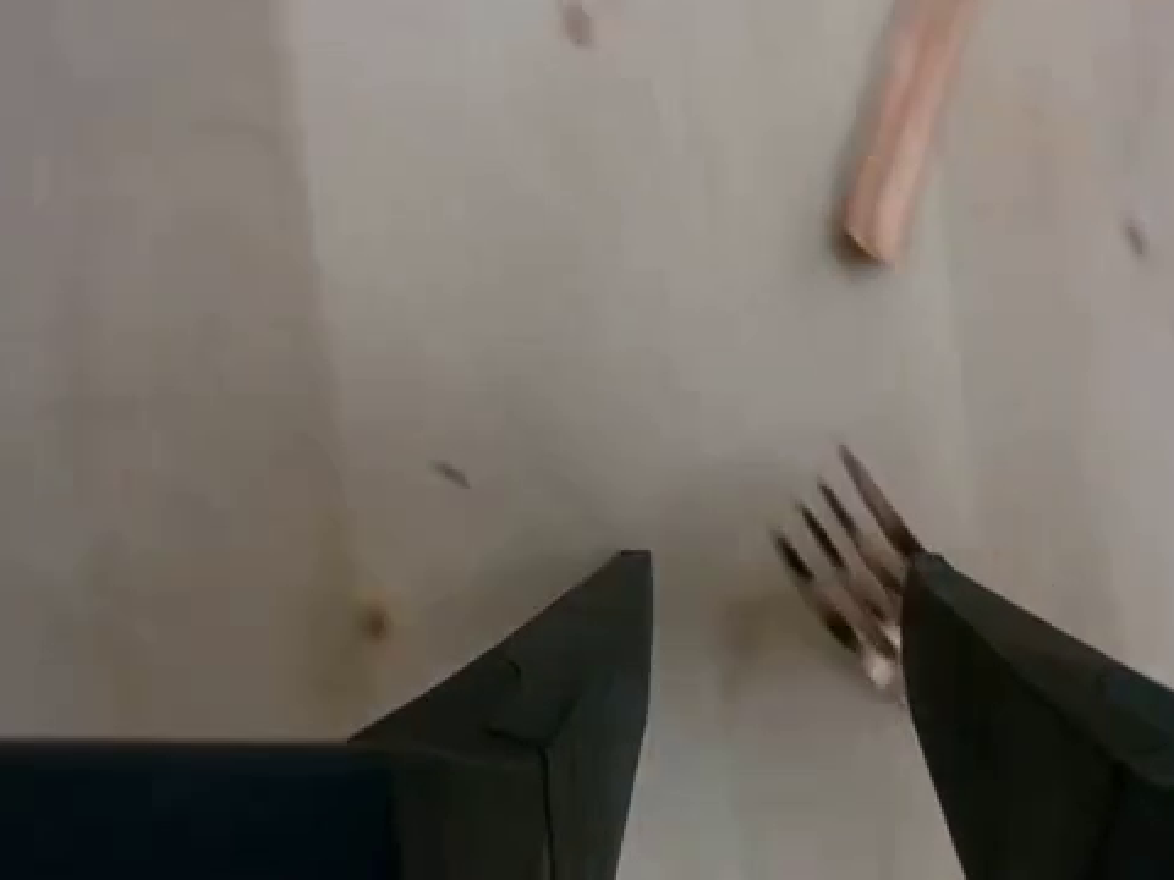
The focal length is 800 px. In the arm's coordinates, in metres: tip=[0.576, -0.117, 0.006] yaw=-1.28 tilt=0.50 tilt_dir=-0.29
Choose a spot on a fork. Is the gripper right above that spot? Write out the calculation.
Fork: pixel (842, 568)
Where the gripper would land: (765, 575)
Gap right in the image: about 0.013 m
Gap up in the image: about 0.001 m
Image right, in the arm's axes = (cos(yaw), sin(yaw)) = (cos(-1.28), sin(-1.28)) = (0.287, -0.958)
Image up, in the arm's axes = (-sin(yaw), cos(yaw)) = (0.958, 0.287)
Move = gap right * image right + gap up * image up = 0.013 * (0.287, -0.958) + 0.001 * (0.958, 0.287) = (0.005, -0.012) m
Target = tip + move = (0.576, -0.117) + (0.005, -0.012) = (0.581, -0.129) m
Length of the move = sqrt(0.005^2 + (-0.012)^2) = 0.013 m
Lined up (within 0.02 m)? 0.013 < 0.02, so yes
